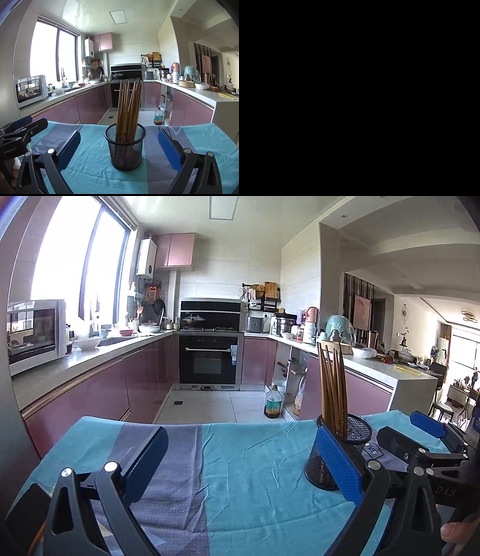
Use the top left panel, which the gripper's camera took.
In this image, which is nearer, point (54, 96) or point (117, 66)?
point (54, 96)

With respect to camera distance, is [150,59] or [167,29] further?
[150,59]

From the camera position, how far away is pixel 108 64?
109.13 inches

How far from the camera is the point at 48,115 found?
24.94 inches

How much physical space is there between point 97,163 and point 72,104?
940 millimetres

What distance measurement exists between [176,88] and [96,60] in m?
2.389

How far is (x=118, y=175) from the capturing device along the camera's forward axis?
165 millimetres

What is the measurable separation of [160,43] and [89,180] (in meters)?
3.129

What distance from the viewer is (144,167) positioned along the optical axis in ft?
0.590

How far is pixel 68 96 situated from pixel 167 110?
1622 millimetres

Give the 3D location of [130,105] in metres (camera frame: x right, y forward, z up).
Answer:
(0.026, 0.236, -0.020)

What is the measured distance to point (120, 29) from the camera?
2178mm

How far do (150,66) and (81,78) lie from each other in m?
1.907

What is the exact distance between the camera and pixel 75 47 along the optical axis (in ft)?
6.679

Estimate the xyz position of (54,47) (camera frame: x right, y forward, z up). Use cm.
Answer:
(-123.2, 132.7, 99.0)

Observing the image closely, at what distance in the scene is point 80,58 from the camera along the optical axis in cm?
213.7

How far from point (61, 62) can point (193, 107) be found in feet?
7.358

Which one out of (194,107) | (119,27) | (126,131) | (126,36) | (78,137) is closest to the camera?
(78,137)

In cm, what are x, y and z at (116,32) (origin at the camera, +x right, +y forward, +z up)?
(-7.9, 234.0, 192.2)

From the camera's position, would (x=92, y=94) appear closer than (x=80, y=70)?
Yes

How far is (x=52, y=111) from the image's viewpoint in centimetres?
68.5

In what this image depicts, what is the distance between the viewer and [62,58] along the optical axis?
1.651 meters

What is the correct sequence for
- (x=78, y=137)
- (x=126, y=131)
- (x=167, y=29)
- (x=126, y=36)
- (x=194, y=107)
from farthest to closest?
(x=126, y=36), (x=167, y=29), (x=194, y=107), (x=126, y=131), (x=78, y=137)
